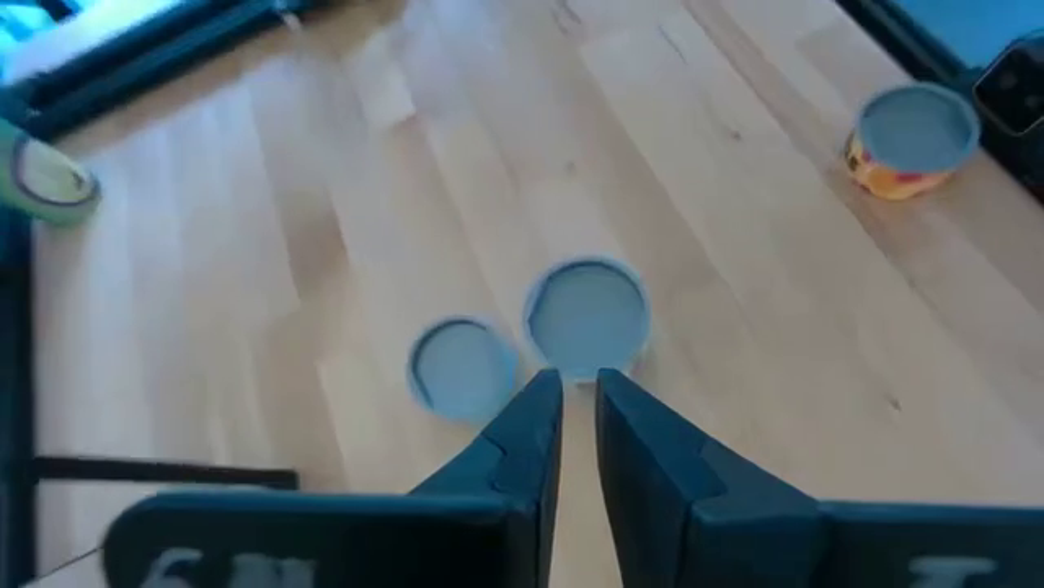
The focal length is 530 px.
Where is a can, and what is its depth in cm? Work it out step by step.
Location: (911, 141)
Edge pixels: (870, 100), (947, 177)
Span in the image = sqrt((947 - 870)^2 + (177 - 100)^2) = 109 px
Physical span ≈ 6.7 cm
Distance = focal length * physical span / span in the image = 530 * 6.7 / 109 = 32.6 cm
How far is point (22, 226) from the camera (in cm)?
49.8
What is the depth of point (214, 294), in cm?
43.2
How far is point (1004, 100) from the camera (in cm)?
32.1
